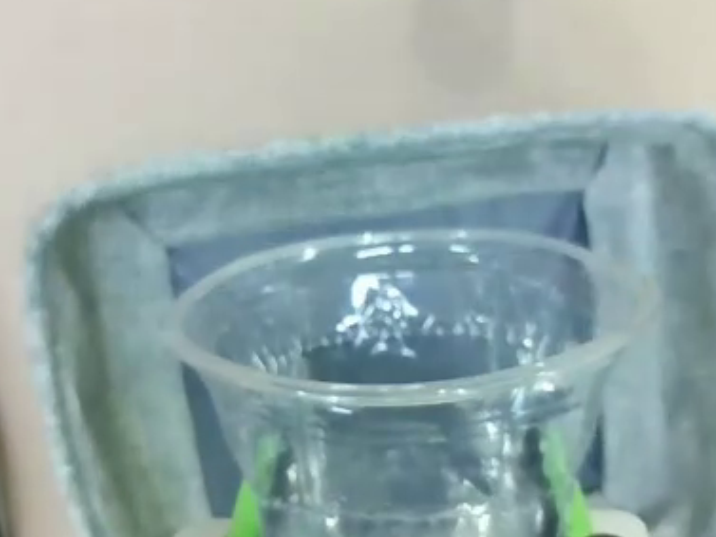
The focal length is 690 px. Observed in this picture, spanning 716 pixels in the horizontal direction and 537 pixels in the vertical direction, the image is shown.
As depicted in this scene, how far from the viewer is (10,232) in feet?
0.96

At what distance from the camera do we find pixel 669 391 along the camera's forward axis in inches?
13.23

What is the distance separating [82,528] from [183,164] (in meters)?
0.13

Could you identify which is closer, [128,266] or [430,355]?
[430,355]

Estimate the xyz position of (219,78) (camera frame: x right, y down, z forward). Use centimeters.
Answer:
(-6.3, -8.6, 30.5)

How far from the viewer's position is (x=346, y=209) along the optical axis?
0.31 meters

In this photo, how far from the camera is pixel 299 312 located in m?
0.15

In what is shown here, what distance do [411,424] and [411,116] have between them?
0.24m

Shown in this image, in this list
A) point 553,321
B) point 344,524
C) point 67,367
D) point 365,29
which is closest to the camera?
point 344,524

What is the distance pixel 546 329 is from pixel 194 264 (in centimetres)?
19.4

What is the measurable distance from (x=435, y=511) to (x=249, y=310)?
68mm

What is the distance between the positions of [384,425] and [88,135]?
0.25m

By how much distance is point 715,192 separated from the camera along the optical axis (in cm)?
28.0

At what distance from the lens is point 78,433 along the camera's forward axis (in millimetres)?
233

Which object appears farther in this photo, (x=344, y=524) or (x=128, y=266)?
(x=128, y=266)

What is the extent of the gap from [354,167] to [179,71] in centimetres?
9.1

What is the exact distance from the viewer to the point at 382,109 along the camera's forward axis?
0.32 metres

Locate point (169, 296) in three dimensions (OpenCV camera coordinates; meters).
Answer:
(-0.082, 0.012, 0.298)

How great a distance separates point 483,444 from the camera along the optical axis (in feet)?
0.32

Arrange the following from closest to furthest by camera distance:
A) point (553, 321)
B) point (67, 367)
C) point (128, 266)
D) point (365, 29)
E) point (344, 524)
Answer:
point (344, 524) → point (553, 321) → point (67, 367) → point (128, 266) → point (365, 29)

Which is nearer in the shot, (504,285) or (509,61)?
(504,285)

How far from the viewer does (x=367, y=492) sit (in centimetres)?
10.0

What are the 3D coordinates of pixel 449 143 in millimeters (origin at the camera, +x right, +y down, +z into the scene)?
(34, -47, 255)
